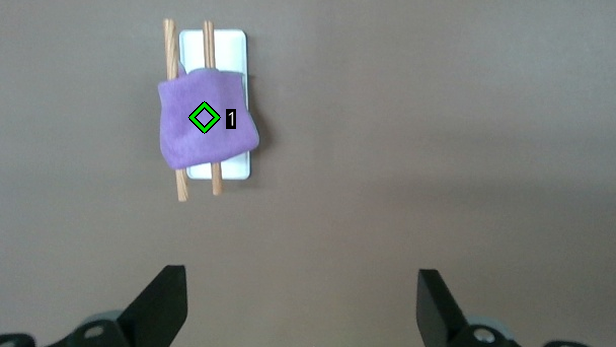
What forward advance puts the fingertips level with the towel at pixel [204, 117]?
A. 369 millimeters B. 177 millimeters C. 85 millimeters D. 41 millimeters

A

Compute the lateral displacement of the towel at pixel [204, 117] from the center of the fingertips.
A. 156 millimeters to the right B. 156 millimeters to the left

B

